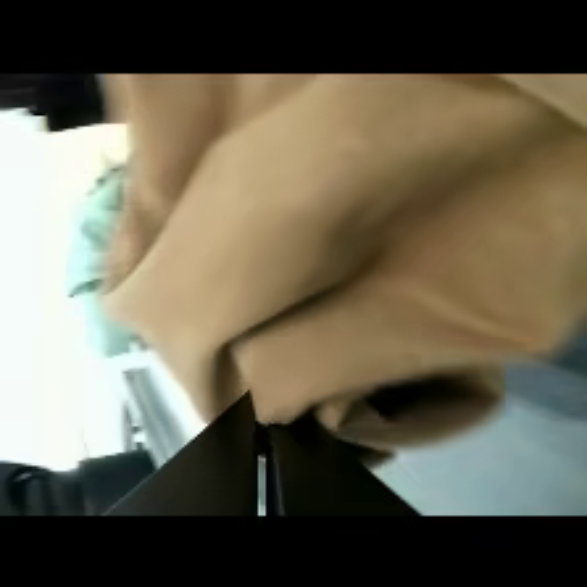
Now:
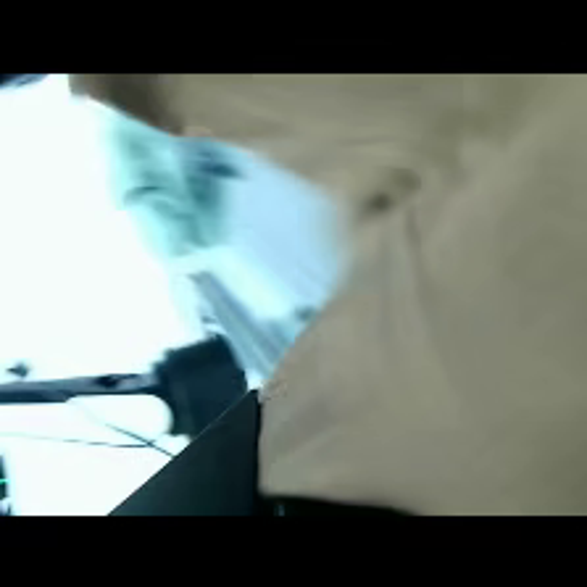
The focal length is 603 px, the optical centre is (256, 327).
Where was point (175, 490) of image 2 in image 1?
on the gripper
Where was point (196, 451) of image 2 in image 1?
on the gripper
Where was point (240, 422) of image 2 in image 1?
on the gripper
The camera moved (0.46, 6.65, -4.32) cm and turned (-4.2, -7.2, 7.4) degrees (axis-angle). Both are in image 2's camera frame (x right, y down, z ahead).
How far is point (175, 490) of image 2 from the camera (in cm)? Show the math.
Same point in image 1: it moves with the camera, so can't triangulate
Estimated depth ≈ 11.2 cm
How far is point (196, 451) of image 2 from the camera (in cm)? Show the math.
Same point in image 1: it moves with the camera, so can't triangulate
Estimated depth ≈ 12.8 cm
